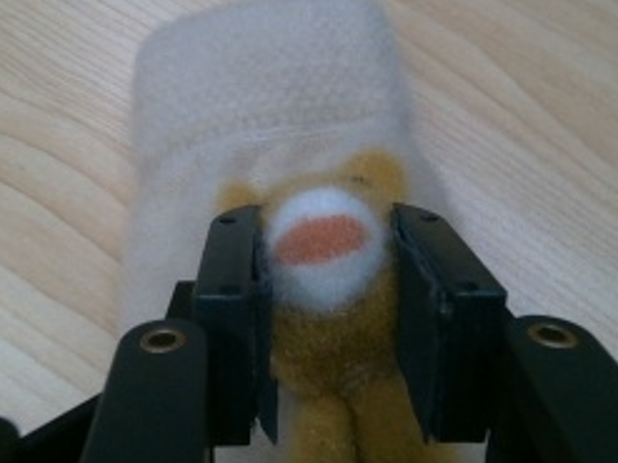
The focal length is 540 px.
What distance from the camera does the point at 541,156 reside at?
16.9 cm

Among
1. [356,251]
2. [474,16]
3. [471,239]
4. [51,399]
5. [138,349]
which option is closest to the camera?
[138,349]

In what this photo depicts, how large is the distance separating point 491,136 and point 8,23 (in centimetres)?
15.8

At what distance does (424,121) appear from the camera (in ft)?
0.554

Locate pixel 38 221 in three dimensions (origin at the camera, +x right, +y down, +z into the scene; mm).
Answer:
(-76, -3, 149)

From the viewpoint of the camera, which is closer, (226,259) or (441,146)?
(226,259)

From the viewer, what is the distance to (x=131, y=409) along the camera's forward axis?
0.057 m

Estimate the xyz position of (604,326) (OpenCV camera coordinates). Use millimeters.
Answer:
(81, 26, 155)

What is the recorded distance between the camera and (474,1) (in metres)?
0.184

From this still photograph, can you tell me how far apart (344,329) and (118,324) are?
7.3 cm

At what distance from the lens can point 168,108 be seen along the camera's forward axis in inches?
5.47

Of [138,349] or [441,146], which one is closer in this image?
[138,349]

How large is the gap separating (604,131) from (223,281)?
14.7cm

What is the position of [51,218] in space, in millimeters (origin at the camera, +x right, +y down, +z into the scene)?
(-73, -3, 149)

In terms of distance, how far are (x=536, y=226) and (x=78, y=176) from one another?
0.440ft

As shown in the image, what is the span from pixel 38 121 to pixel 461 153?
0.421 ft

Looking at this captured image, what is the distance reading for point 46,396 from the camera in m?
0.135

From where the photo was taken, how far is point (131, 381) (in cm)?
6.1

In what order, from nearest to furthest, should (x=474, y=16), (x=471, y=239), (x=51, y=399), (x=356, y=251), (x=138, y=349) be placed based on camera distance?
(x=138, y=349), (x=356, y=251), (x=51, y=399), (x=471, y=239), (x=474, y=16)

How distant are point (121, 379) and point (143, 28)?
14.1 centimetres

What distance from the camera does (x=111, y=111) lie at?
161 millimetres

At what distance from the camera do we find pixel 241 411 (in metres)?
0.077

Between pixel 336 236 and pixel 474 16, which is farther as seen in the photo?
pixel 474 16
